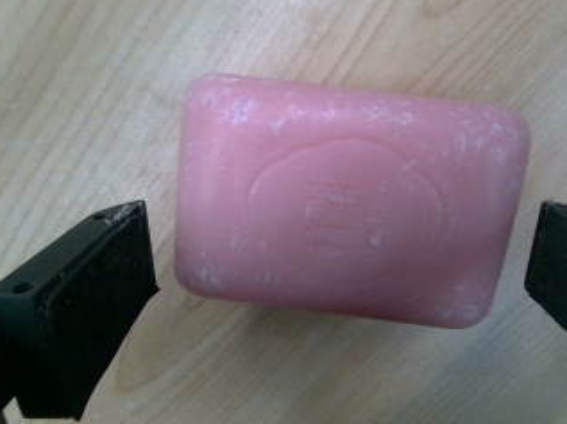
The estimated width of the pink soap bar is 4.9 cm.
